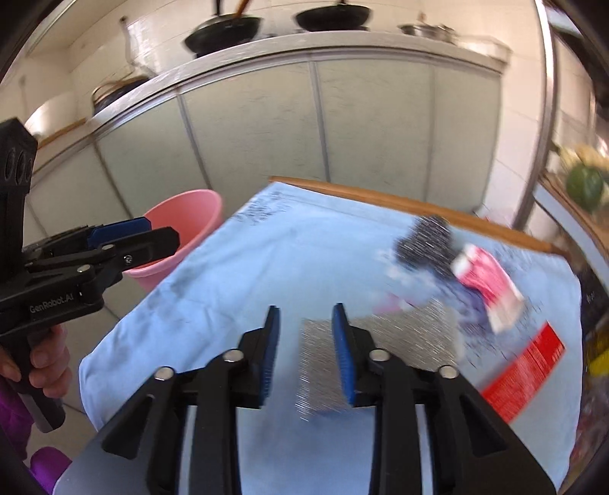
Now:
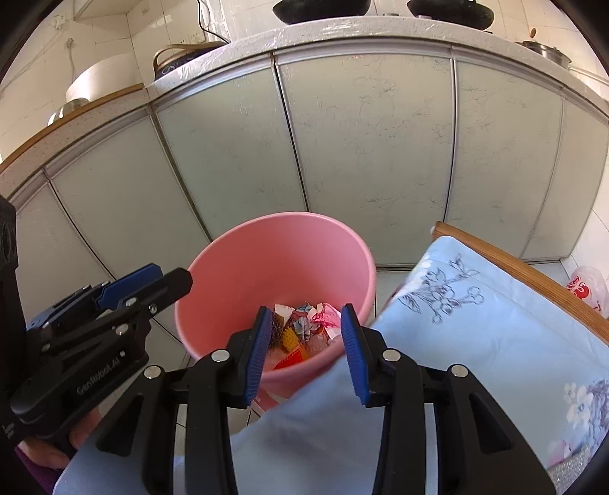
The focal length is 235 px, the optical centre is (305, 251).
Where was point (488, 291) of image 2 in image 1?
[294, 203]
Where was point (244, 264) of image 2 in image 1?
hidden
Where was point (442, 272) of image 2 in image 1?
[262, 200]
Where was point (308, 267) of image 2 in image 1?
[201, 229]
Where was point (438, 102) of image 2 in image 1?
[302, 98]
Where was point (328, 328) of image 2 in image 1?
hidden
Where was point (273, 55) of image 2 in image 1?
[177, 87]
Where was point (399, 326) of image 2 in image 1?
[229, 229]
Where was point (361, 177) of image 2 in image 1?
[250, 168]
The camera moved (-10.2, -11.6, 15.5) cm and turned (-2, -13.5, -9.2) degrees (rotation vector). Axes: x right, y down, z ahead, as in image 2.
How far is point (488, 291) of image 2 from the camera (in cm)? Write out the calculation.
Same point in image 1: (294, 203)
Lens distortion: too large to triangulate
Depth ≈ 17.5 cm
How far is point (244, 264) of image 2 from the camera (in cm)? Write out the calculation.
Same point in image 1: hidden, so can't triangulate
Depth ≈ 33.8 cm
